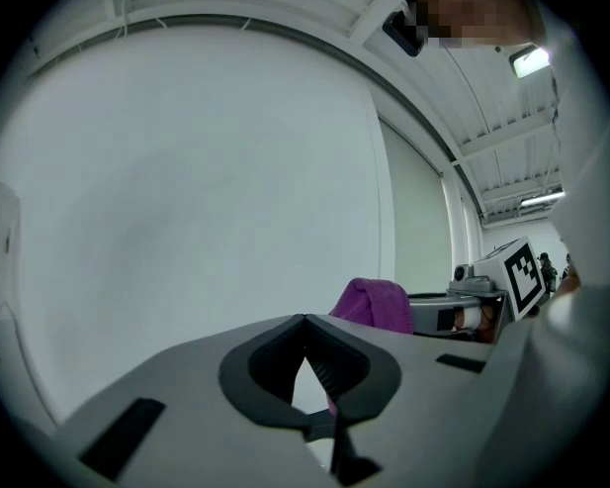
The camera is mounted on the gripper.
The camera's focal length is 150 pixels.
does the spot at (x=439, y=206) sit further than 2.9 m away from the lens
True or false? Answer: false
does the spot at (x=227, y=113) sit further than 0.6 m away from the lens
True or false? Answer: false
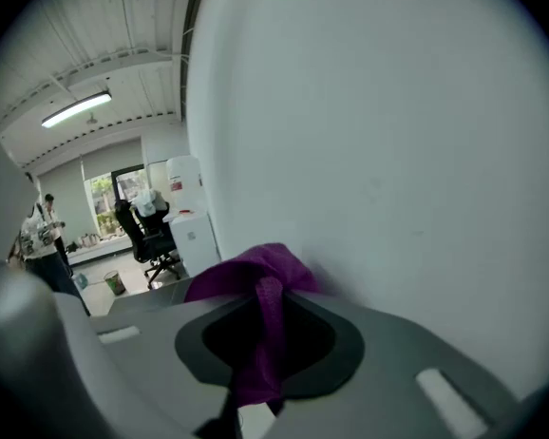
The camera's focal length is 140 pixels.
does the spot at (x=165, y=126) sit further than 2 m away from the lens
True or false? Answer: true
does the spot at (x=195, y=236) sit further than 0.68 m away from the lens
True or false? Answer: true
